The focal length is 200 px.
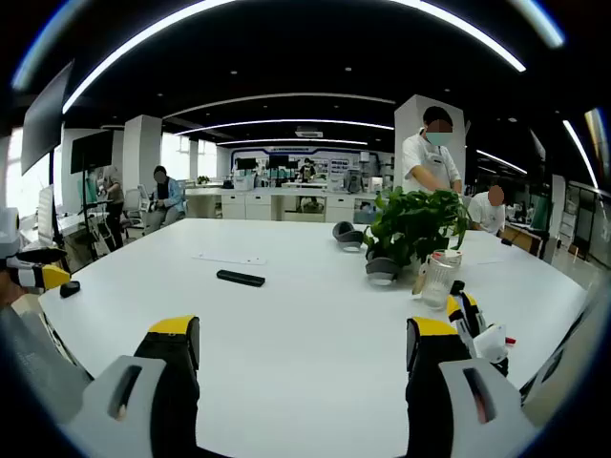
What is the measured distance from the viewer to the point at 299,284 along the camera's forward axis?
0.547 meters

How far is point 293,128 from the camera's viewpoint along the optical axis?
507.0 cm

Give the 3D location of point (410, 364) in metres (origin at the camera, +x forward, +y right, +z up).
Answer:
(0.074, 0.053, -0.069)

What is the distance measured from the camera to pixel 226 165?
5.486 meters

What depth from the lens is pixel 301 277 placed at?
587mm

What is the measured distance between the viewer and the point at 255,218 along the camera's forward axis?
9.261ft

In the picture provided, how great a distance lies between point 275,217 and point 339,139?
128.62 inches

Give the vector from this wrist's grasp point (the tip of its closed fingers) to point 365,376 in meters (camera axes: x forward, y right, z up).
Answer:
(0.125, 0.088, -0.185)

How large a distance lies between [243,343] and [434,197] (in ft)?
2.104

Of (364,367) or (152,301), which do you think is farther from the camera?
(152,301)

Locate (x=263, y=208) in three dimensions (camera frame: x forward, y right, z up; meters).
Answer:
(2.786, -0.577, 0.288)

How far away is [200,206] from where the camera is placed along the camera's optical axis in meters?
3.262

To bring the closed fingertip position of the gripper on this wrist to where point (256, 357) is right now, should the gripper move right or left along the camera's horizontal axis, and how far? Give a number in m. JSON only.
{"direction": "left", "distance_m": 0.094}

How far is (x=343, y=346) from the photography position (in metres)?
0.324

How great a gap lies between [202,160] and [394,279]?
5912mm

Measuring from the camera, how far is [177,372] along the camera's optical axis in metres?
0.053

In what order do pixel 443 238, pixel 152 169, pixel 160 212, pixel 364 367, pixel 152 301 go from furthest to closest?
pixel 152 169 → pixel 160 212 → pixel 443 238 → pixel 152 301 → pixel 364 367

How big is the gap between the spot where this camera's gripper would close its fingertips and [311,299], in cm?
37.2

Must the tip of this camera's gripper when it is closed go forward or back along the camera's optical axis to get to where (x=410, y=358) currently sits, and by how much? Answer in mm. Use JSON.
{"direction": "back", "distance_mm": 49}

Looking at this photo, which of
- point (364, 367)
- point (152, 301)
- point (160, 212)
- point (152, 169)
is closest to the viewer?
point (364, 367)

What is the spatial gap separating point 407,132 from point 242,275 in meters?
3.170

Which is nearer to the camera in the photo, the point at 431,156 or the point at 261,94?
the point at 431,156

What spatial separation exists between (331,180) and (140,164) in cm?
385.4

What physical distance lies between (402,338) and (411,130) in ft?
9.971

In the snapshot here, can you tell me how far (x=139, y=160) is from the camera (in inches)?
113.73

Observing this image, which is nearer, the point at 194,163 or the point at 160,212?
the point at 160,212

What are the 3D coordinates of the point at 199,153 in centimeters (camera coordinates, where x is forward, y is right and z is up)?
(492.3, -300.7, 217.4)
